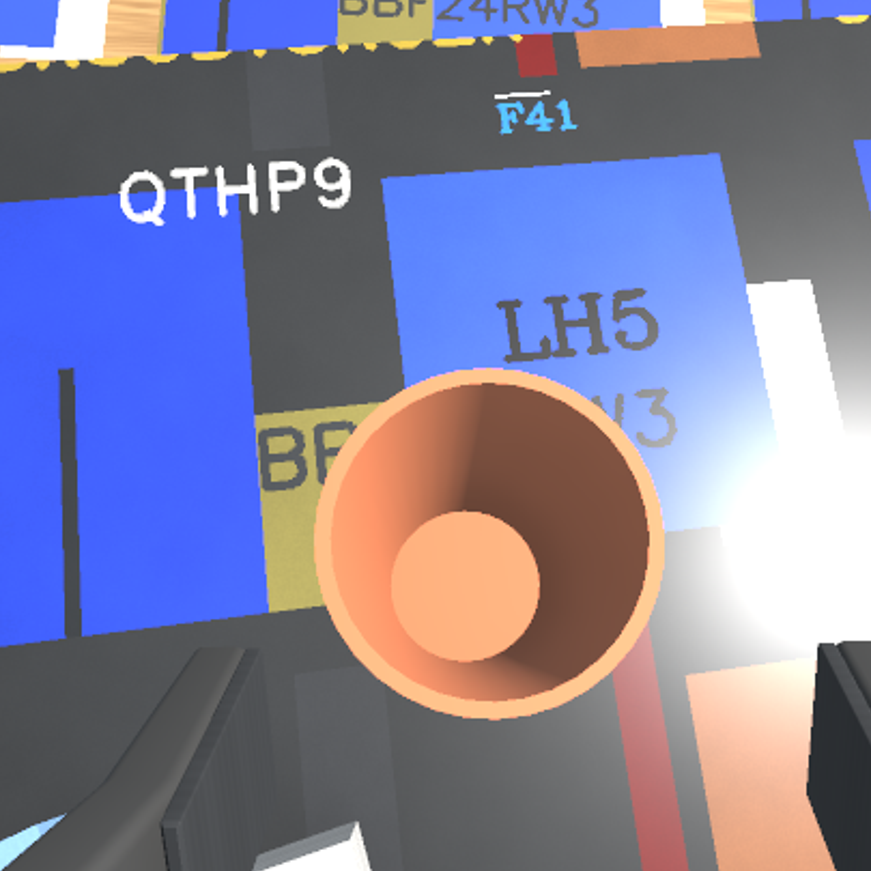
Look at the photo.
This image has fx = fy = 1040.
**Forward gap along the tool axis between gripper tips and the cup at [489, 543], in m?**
0.137m

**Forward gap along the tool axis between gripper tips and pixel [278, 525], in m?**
0.137m

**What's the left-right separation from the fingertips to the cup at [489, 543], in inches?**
left 0.5in

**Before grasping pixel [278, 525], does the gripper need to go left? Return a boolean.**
true

